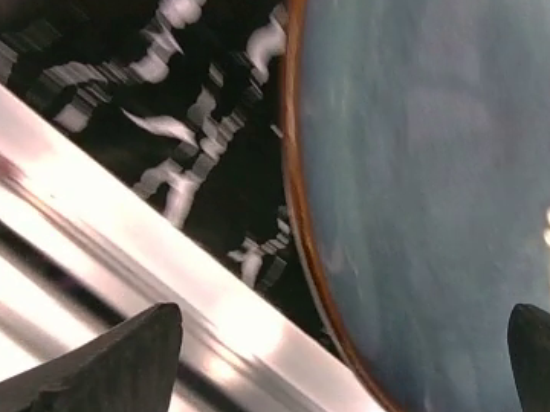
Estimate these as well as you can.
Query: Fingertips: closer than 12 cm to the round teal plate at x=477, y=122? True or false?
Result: true
